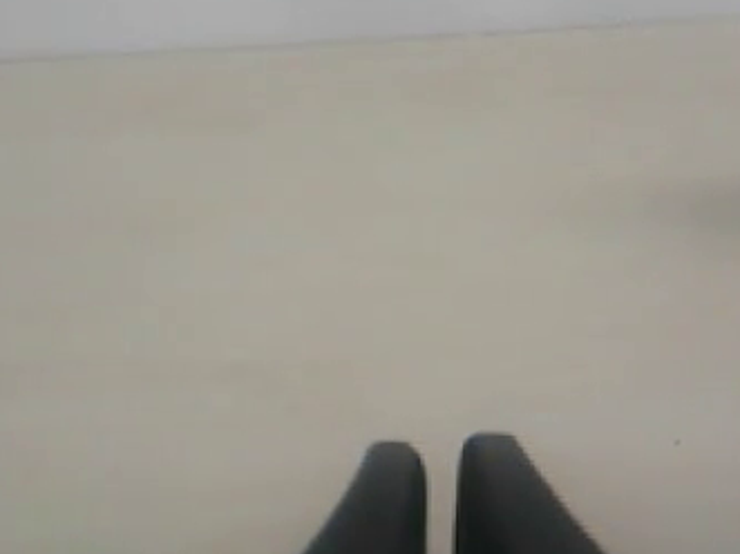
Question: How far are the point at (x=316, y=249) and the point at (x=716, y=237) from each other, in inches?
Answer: 6.9 inches.

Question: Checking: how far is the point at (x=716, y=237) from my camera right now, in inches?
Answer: 18.6 inches.

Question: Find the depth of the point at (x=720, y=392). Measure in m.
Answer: 0.391 metres.

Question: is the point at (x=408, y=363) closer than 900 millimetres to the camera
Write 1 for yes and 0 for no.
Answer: 1

